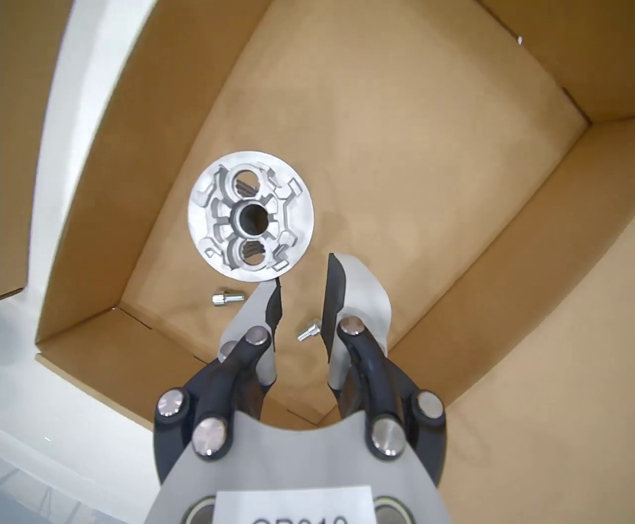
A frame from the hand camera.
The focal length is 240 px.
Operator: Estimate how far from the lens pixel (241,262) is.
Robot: 4.4 in or so.
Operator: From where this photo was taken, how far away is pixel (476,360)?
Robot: That's 5.2 in.
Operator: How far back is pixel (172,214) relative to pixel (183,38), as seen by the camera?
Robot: Pixel (172,214) sits 2.6 in further back.
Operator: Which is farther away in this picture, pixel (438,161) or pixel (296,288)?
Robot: The farther one is pixel (296,288).
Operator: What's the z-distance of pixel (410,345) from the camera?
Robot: I'd estimate 7.0 in.
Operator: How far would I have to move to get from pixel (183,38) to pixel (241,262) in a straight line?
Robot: Around 4.0 in.
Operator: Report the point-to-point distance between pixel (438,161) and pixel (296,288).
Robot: It comes to 5.1 in.
